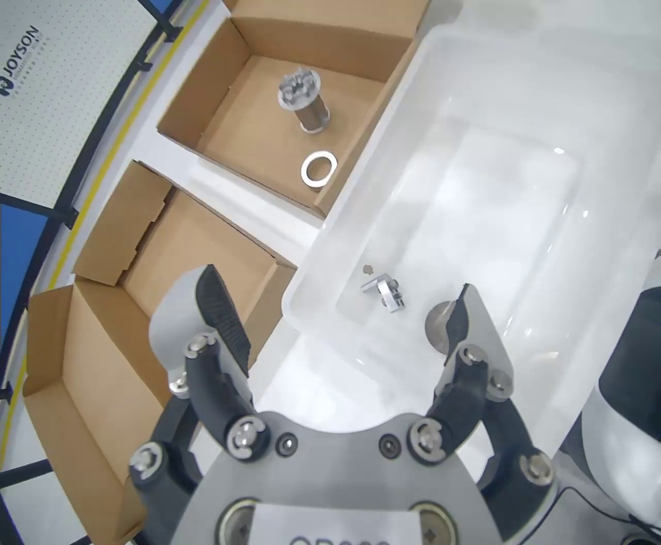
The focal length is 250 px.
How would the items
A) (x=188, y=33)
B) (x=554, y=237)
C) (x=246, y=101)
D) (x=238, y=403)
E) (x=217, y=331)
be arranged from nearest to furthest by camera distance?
1. (x=238, y=403)
2. (x=217, y=331)
3. (x=554, y=237)
4. (x=246, y=101)
5. (x=188, y=33)

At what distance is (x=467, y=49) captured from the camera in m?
0.225

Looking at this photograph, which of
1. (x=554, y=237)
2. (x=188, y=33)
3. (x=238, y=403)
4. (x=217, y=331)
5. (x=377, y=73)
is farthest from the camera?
(x=188, y=33)

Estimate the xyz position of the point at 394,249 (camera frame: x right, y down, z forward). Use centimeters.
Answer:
(7.8, -2.7, 27.2)

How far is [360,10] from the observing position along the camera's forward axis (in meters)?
0.253

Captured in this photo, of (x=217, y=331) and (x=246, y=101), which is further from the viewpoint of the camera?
(x=246, y=101)

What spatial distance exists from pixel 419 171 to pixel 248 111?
27.8 centimetres

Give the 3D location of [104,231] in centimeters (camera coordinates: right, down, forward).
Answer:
(-33.6, -6.5, 36.4)

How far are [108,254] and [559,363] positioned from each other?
23.19 inches

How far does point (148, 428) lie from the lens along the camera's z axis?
27.6 cm

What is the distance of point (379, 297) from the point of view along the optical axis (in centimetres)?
27.1

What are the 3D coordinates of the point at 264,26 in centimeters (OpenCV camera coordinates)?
(-8.3, -34.7, 32.4)

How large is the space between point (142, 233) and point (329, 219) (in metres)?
0.349

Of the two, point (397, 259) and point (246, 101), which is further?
point (246, 101)

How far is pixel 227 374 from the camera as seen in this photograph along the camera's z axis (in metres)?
0.080

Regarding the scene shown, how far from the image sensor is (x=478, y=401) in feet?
0.225

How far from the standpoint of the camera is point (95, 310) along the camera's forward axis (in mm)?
325

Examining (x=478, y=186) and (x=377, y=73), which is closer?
(x=478, y=186)

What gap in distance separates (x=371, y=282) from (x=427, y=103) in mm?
212

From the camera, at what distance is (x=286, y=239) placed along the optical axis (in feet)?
1.038

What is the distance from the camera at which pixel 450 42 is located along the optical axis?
217 mm

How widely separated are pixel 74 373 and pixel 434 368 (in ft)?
1.723

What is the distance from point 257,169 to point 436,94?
0.787 ft
